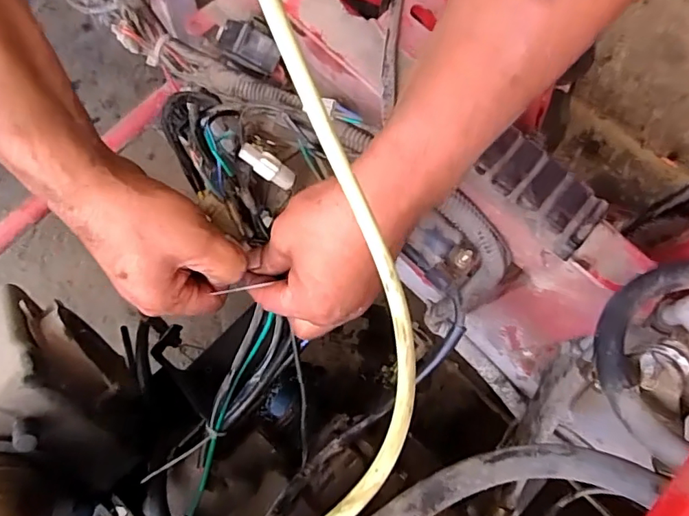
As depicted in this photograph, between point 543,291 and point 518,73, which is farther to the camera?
point 543,291

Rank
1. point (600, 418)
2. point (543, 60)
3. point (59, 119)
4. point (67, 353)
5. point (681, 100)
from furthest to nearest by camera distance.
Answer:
1. point (681, 100)
2. point (600, 418)
3. point (67, 353)
4. point (59, 119)
5. point (543, 60)

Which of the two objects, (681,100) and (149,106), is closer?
(149,106)

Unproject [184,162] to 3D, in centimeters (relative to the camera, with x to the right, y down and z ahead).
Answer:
(-11.2, -6.6, 36.8)

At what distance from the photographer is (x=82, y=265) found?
2.885 feet

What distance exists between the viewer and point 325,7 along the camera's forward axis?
15.26 inches

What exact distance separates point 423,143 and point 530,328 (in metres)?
0.274

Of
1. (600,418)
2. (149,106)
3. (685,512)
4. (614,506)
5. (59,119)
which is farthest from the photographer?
(614,506)

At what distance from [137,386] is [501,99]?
390 mm

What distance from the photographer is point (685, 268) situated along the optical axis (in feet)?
0.972

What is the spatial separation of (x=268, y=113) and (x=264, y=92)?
0.026 metres

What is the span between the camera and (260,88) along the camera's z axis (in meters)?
0.402

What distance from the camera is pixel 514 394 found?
60.3 cm

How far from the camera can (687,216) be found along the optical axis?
492 mm

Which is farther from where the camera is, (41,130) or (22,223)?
(22,223)

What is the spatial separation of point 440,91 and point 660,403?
198mm

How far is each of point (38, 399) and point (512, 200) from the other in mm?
333

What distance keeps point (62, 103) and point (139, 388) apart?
0.910 feet

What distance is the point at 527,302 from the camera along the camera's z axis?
450 millimetres

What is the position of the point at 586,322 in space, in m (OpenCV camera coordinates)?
(0.182, 0.049, 0.407)

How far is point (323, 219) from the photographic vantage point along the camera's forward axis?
0.985 feet

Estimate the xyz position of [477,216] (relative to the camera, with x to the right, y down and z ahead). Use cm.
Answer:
(9.4, -2.9, 38.3)

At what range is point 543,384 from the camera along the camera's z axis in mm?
555
